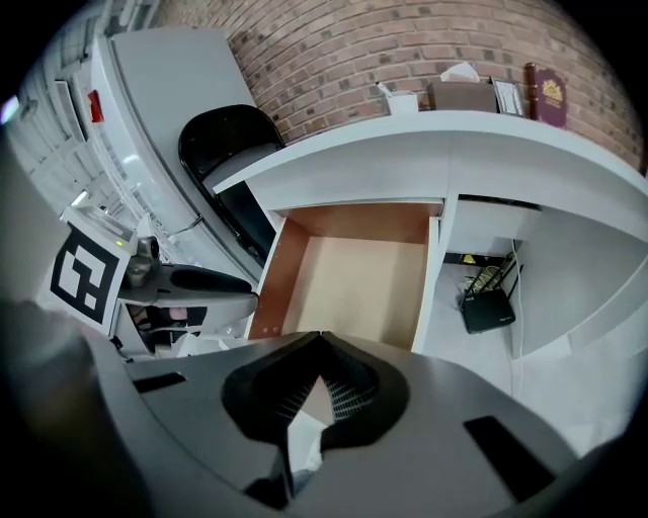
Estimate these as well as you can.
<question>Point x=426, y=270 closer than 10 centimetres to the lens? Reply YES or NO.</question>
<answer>NO</answer>
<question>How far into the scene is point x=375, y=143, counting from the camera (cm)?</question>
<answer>13.1 centimetres</answer>
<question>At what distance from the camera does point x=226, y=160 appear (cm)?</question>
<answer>41.1 centimetres</answer>
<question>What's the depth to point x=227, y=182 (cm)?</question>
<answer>19.8 centimetres</answer>
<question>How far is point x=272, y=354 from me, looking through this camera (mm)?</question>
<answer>71 millimetres</answer>
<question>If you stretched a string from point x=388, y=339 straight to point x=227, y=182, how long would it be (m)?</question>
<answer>0.373 metres</answer>
